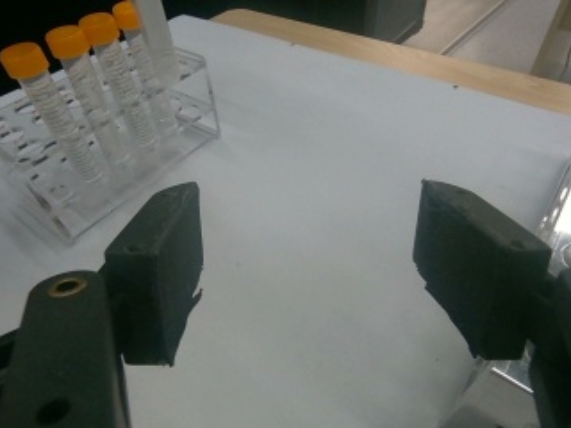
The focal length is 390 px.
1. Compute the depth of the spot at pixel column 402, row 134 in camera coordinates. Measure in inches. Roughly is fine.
13 in or so.
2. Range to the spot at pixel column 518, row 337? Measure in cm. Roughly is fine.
The spot at pixel column 518, row 337 sits about 8 cm away.
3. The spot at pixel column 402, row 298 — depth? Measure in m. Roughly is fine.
0.23 m from the camera.
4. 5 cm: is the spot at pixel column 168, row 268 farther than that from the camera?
yes
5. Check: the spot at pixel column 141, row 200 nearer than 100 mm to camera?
no
